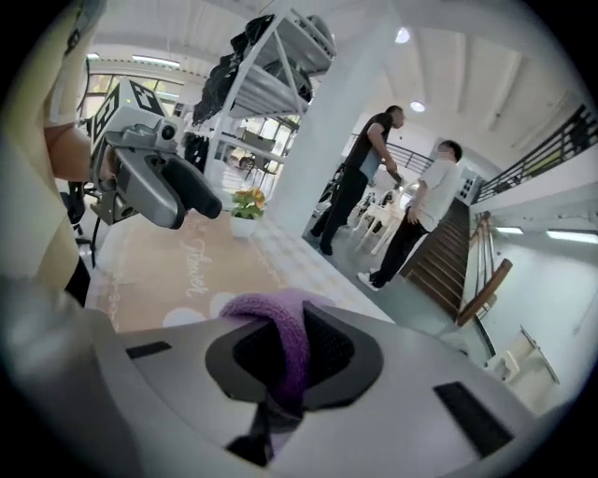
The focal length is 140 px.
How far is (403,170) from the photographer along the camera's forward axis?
4.722 metres

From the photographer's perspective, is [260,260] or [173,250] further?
[260,260]

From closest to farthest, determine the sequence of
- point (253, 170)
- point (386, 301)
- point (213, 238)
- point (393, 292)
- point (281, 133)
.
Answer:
point (213, 238)
point (386, 301)
point (393, 292)
point (253, 170)
point (281, 133)

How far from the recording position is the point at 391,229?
2.177 metres

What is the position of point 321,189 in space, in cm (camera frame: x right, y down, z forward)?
(15.0, -32.2, 95.3)

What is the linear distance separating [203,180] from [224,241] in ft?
0.777

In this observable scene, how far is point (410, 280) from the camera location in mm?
1939

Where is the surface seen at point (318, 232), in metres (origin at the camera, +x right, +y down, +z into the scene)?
(0.210, -0.026, 1.650)

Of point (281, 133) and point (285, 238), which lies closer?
point (285, 238)

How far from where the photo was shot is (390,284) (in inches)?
62.23

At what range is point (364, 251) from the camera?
220.9cm

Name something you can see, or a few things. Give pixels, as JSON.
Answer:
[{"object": "purple cloth", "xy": [268, 310]}]

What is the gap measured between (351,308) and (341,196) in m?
1.063

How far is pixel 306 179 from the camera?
831 millimetres

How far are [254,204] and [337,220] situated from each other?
1051 mm

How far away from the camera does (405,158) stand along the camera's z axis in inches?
181.50

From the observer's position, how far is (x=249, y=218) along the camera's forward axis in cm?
37.5

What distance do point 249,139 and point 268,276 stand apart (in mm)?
745
